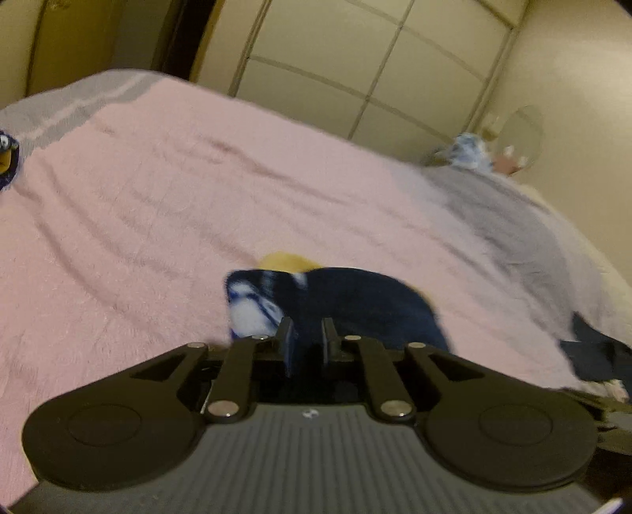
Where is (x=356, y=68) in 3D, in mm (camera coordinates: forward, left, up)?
(1613, -304, 1201)

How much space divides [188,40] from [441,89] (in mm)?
2268

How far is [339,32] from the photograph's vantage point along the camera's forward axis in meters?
1.462

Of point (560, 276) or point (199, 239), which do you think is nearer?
point (199, 239)

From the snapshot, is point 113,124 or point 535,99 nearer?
point 113,124

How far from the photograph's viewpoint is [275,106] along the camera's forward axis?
5.656 feet

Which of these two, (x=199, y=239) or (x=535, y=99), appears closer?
(x=199, y=239)

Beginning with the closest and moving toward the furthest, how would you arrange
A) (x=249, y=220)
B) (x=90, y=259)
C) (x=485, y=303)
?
1. (x=90, y=259)
2. (x=249, y=220)
3. (x=485, y=303)

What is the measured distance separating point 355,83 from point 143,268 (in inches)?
73.23

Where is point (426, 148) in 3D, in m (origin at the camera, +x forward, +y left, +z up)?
(1.958, -0.851, 0.790)

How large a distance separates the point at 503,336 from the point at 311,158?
565mm

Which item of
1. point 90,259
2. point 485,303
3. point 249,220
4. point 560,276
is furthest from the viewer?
point 560,276

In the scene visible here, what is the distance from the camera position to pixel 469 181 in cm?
103.8

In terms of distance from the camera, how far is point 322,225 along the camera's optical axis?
1.532 ft

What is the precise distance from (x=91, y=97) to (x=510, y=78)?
2.386m

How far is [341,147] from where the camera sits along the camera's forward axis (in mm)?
916

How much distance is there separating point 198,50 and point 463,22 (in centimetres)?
179.3

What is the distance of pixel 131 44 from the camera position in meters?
1.880

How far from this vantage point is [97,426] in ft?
0.151

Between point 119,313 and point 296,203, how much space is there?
0.343 metres

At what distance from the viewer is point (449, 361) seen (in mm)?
82

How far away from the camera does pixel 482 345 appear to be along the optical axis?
14.72 inches

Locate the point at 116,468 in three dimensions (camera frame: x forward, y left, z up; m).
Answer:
(0.037, 0.036, -0.039)
